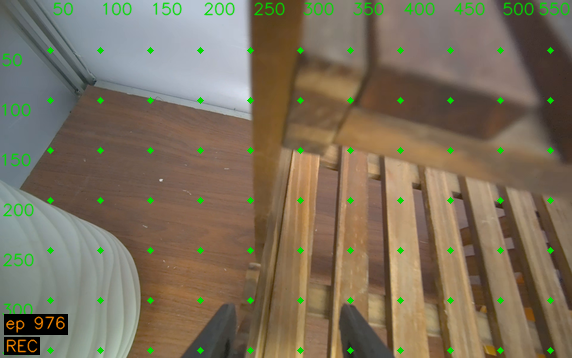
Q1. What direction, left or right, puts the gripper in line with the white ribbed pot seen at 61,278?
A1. That's left.

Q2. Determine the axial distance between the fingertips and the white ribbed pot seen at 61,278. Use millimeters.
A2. The white ribbed pot seen at 61,278 is 22 mm ahead.

